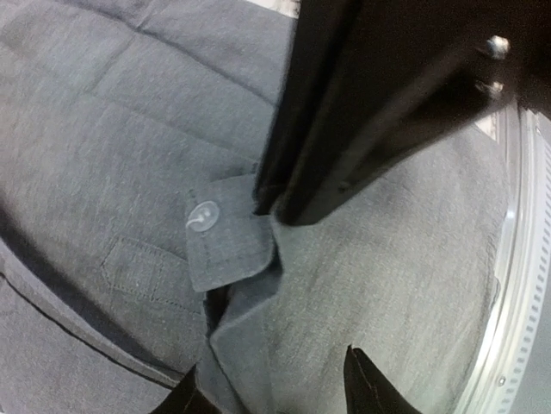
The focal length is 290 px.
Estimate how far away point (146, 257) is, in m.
0.134
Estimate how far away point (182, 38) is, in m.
0.154
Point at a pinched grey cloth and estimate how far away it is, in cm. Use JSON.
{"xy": [139, 103], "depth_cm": 14.6}
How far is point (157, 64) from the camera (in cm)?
15.2
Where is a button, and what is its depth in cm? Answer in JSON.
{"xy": [203, 217], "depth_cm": 8.3}
